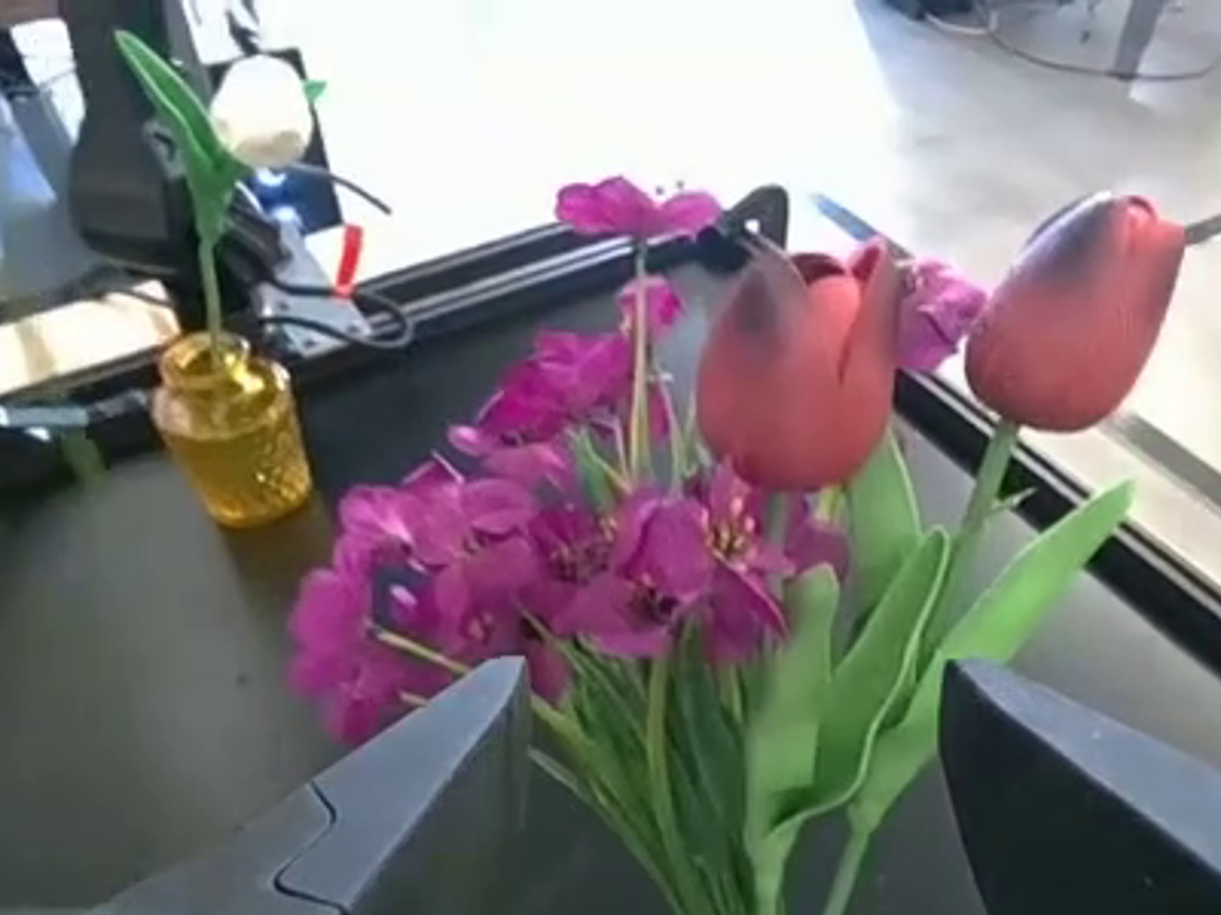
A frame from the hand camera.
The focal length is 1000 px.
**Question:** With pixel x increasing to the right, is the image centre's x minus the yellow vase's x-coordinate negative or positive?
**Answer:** positive

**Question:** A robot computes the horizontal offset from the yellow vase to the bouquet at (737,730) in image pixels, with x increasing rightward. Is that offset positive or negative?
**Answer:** positive

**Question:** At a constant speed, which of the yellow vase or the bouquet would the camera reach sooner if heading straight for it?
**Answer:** the bouquet

